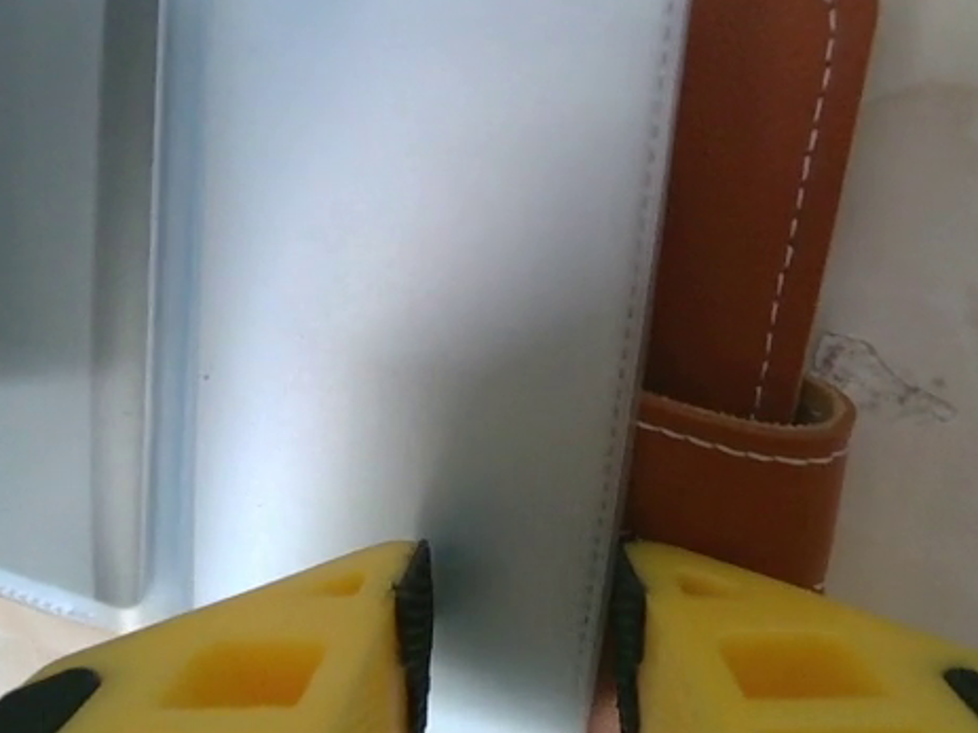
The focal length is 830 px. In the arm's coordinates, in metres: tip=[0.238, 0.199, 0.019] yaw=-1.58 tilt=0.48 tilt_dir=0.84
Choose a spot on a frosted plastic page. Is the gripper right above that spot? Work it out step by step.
Frosted plastic page: at (436, 239)
Where the gripper would land: (523, 582)
Offset right in the picture: about -0.007 m
Offset up in the picture: about 0.039 m
Picture right, in the arm's axes = (cos(yaw), sin(yaw)) = (cos(-1.58), sin(-1.58)) = (-0.009, -1.000)
Picture up, in the arm's axes = (-sin(yaw), cos(yaw)) = (1.000, -0.009)
Move = offset right * picture right + offset up * picture up = -0.007 * (-0.009, -1.000) + 0.039 * (1.000, -0.009) = (0.039, 0.007) m
Target = tip + move = (0.238, 0.199) + (0.039, 0.007) = (0.277, 0.206) m
Length of the move = sqrt(0.039^2 + 0.007^2) = 0.040 m
Lined up (within 0.02 m)? 0.040 >= 0.02, so no
